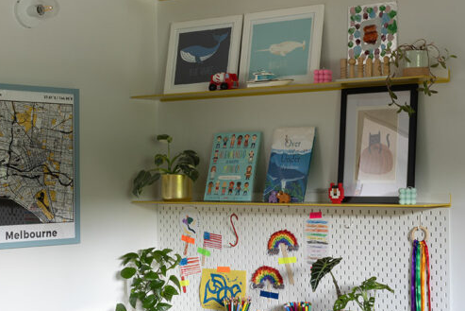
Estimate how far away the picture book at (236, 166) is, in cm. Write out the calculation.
Endpoints: (237, 132), (228, 201)
True span: about 28.2 cm
Apparent span = sqrt((237 - 228)^2 + (201 - 132)^2) = 70 px
Focal length: about 990 px
Depth = focal length * true span / apparent span = 990 * 28.2 / 70 = 398.8 cm
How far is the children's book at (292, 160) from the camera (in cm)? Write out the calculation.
Endpoints: (295, 127), (282, 203)
True span: about 30.0 cm
Apparent span = sqrt((295 - 282)^2 + (203 - 127)^2) = 77 px
Depth = focal length * true span / apparent span = 990 * 30.0 / 77 = 385.7 cm
